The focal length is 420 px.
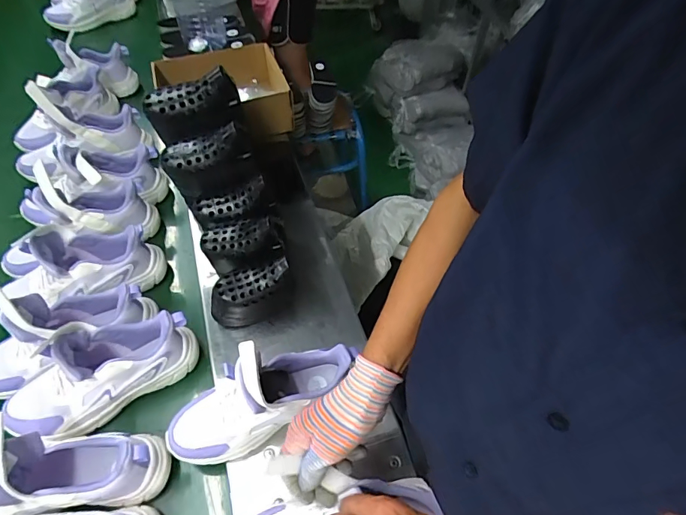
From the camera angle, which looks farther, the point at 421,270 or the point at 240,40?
the point at 240,40

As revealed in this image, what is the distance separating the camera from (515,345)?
0.921 feet

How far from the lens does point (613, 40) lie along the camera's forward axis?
8.22 inches

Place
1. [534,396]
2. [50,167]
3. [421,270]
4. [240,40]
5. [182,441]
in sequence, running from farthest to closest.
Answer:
[240,40], [50,167], [182,441], [421,270], [534,396]

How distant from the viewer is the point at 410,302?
0.42m

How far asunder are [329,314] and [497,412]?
405 millimetres

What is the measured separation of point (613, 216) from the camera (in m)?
0.20

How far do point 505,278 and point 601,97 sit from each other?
120 mm

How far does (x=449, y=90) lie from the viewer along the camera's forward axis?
1888mm

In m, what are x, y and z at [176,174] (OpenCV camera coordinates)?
(-0.273, -0.136, 0.688)

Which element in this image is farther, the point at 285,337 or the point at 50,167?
the point at 50,167

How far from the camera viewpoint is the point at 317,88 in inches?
44.74

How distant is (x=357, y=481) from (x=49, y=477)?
1.182 ft

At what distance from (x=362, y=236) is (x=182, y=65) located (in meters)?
0.64

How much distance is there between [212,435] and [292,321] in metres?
0.21

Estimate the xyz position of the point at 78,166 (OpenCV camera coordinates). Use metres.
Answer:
(-0.471, -0.162, 0.747)

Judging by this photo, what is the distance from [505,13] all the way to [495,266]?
143.0 centimetres

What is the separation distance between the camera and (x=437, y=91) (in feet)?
6.14

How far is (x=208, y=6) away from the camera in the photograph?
3.898 feet

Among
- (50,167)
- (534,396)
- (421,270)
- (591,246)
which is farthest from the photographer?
(50,167)

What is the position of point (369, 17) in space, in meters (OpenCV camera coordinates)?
(0.156, -1.408, 2.462)

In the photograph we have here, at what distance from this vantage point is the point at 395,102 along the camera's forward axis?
1978 mm

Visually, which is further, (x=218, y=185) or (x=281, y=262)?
(x=218, y=185)
